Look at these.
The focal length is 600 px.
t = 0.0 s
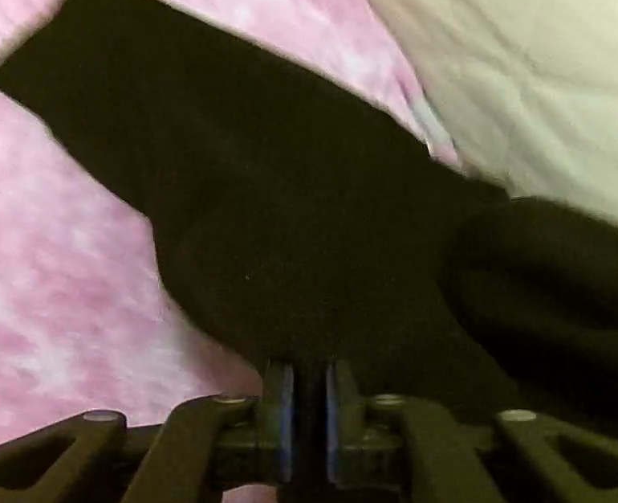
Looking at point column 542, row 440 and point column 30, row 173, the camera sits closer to point column 542, row 440.
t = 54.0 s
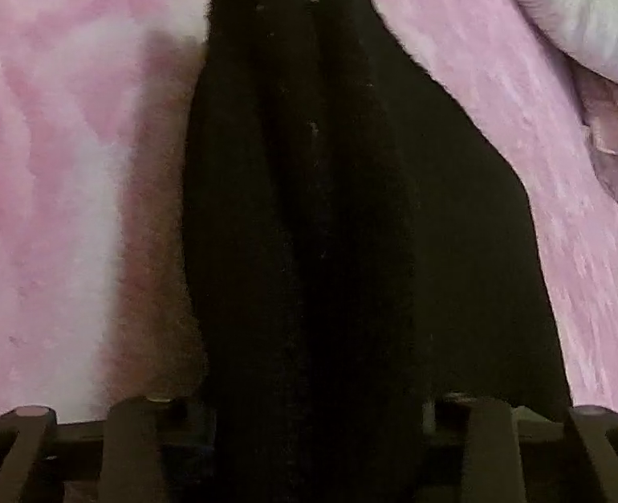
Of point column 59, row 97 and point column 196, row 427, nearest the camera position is point column 196, row 427.
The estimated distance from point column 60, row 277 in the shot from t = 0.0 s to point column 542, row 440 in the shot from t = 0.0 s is 27.9 cm.
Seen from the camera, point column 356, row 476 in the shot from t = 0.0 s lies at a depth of 9.7 cm.
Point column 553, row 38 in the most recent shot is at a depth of 85.0 cm.
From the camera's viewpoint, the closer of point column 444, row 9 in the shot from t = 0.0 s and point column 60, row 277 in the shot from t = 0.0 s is point column 60, row 277 in the shot from t = 0.0 s.
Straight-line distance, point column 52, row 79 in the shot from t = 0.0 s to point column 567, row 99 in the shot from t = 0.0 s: 35.0 cm.
